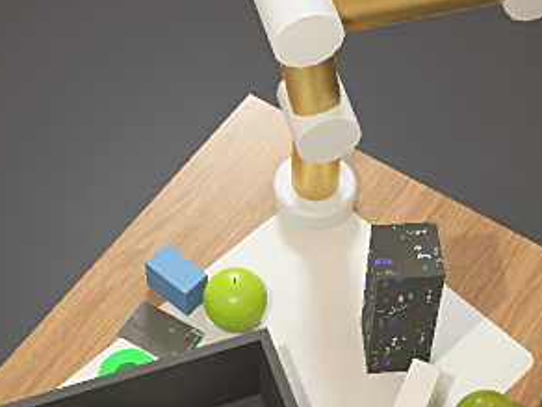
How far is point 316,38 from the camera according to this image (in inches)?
55.22

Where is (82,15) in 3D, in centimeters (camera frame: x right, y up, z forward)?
(-39.7, 39.6, 294.7)

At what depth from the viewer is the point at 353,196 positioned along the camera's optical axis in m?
1.665

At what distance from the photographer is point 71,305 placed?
1.611 metres

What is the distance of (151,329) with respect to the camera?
159.1cm

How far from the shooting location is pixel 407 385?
1.490 m

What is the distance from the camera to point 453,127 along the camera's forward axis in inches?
109.15

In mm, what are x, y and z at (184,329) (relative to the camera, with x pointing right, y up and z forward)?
(-98, -144, 1591)

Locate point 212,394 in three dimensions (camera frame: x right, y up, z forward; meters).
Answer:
(-0.063, -0.206, 1.505)

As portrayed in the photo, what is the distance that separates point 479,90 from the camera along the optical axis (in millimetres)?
2831

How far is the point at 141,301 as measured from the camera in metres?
1.613

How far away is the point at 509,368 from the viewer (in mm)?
1561
